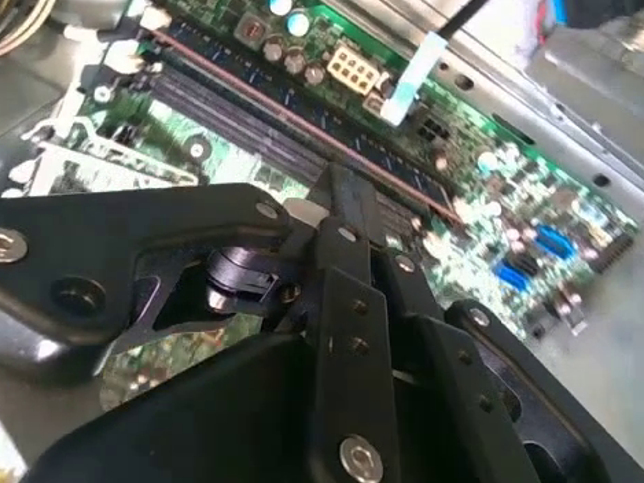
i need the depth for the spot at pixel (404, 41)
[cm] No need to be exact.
22 cm or so.
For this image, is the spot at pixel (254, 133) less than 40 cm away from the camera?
Yes
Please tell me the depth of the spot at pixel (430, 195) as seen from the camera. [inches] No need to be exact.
I'd say 9 in.
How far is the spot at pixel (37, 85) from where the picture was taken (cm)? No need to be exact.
The depth is 22 cm.
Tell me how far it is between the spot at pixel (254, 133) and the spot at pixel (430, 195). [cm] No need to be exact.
About 8 cm, straight-line.
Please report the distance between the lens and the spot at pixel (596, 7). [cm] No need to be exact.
Its depth is about 17 cm.
